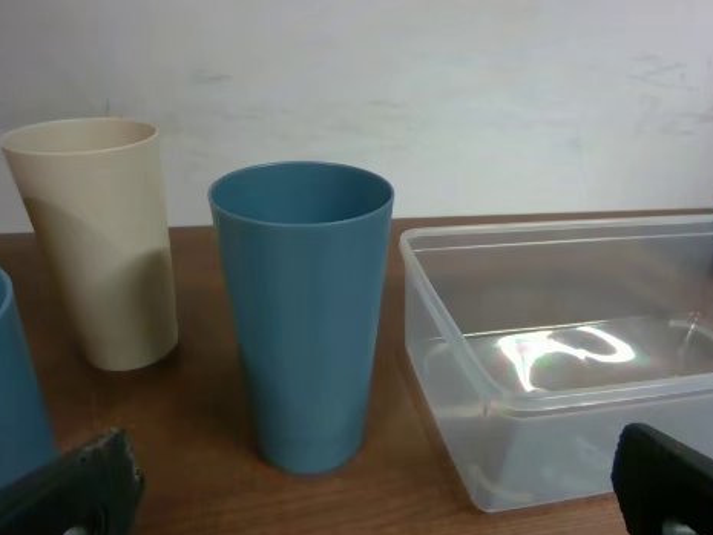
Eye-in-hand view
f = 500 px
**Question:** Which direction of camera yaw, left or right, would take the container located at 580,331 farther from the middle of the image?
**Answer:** left

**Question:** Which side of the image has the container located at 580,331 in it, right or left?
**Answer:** right

